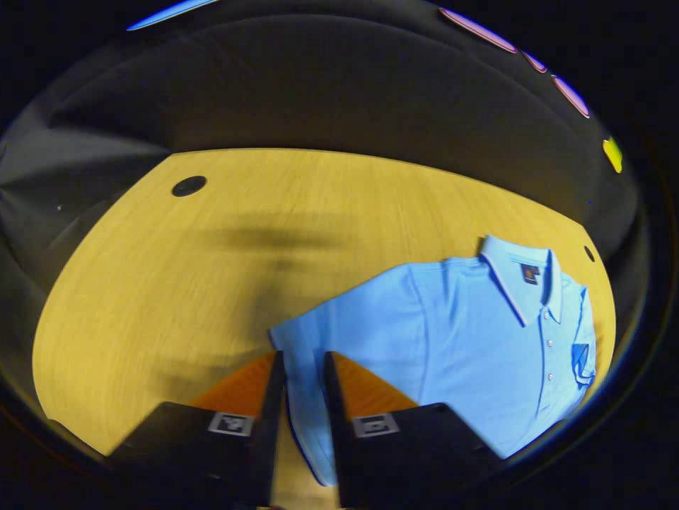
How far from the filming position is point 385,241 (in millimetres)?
213

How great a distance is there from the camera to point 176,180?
252 millimetres

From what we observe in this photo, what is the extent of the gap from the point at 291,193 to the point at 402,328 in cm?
19.7

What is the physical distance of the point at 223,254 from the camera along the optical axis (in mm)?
183

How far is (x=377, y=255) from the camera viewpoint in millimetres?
201

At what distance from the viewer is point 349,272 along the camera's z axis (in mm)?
185

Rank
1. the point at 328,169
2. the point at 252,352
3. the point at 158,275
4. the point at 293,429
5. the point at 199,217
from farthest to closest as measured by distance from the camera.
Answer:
the point at 328,169 → the point at 199,217 → the point at 158,275 → the point at 252,352 → the point at 293,429

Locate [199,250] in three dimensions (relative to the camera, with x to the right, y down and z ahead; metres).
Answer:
(-0.131, -0.006, 0.183)

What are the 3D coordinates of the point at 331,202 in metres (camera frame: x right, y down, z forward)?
(-0.008, -0.066, 0.244)

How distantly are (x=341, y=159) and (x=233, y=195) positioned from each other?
0.564 feet

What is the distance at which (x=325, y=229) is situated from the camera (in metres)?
0.215

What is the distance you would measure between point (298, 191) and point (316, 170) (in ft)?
0.199

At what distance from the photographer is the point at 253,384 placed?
0.087 metres

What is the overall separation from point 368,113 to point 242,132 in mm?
190

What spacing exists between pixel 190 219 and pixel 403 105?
12.17 inches

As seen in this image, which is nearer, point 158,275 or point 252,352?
point 252,352

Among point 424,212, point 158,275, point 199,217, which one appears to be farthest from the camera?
point 424,212

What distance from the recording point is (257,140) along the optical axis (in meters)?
0.298

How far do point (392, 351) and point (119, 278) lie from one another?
26.7 cm

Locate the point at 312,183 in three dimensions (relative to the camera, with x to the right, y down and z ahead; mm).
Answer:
(-31, -99, 264)

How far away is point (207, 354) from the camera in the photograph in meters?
0.129

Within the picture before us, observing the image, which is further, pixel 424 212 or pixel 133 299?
pixel 424 212

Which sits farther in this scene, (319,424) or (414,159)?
(414,159)
